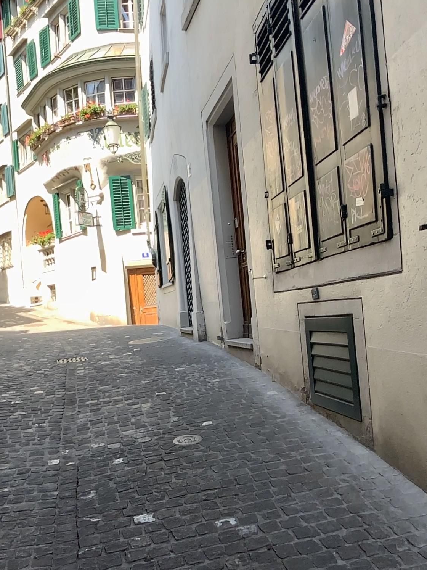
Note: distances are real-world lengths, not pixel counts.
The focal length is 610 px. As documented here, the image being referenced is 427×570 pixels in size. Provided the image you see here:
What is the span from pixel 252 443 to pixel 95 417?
146cm

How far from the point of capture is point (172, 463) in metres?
3.58

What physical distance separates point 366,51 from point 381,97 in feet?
0.89

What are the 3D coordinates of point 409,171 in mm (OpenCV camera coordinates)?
(874, -503, 2755)

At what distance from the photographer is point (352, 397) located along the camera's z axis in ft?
12.1

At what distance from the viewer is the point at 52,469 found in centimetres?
361

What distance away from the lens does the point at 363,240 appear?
3.34 metres

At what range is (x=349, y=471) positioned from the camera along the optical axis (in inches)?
125

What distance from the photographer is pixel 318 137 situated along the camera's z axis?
3.86 m

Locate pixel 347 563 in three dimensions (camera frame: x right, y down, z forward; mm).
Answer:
(517, 1077, 2326)

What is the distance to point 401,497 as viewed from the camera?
2827 millimetres

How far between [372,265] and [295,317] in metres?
1.45

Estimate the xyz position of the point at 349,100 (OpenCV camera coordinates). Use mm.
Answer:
(727, -985, 3316)

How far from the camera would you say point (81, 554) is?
8.48 ft

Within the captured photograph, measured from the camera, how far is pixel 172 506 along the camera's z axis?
9.79 ft
